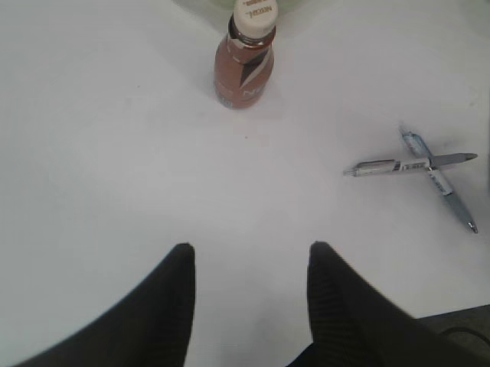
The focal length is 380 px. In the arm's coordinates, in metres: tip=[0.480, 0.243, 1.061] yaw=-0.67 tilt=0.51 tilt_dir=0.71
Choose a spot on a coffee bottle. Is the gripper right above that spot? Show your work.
Coffee bottle: pixel (243, 61)
Spot straight below the gripper: (219, 234)
Offset right in the picture ~ 0.013 m
Offset up in the picture ~ 0.149 m
Picture right, in the arm's axes = (cos(yaw), sin(yaw)) = (cos(-0.67), sin(-0.67)) = (0.784, -0.621)
Picture up, in the arm's axes = (-sin(yaw), cos(yaw)) = (0.621, 0.784)
Move = offset right * picture right + offset up * picture up = 0.013 * (0.784, -0.621) + 0.149 * (0.621, 0.784) = (0.103, 0.109) m
New position = tip + move = (0.480, 0.243) + (0.103, 0.109) = (0.583, 0.352) m
Distance to move = sqrt(0.103**2 + 0.109**2) = 0.150 m
Lined up (within 0.02 m)? 0.150 >= 0.02, so no
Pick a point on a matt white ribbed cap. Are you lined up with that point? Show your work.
Matt white ribbed cap: pixel (254, 15)
Spot straight below the gripper: (219, 234)
Offset right in the picture ~ 0.015 m
Offset up in the picture ~ 0.163 m
Picture right, in the arm's axes = (cos(yaw), sin(yaw)) = (cos(-0.67), sin(-0.67)) = (0.784, -0.621)
Picture up, in the arm's axes = (-sin(yaw), cos(yaw)) = (0.621, 0.784)
Move = offset right * picture right + offset up * picture up = 0.015 * (0.784, -0.621) + 0.163 * (0.621, 0.784) = (0.113, 0.118) m
New position = tip + move = (0.480, 0.243) + (0.113, 0.118) = (0.593, 0.361) m
Distance to move = sqrt(0.113**2 + 0.118**2) = 0.163 m
Lined up (within 0.02 m)? 0.163 >= 0.02, so no
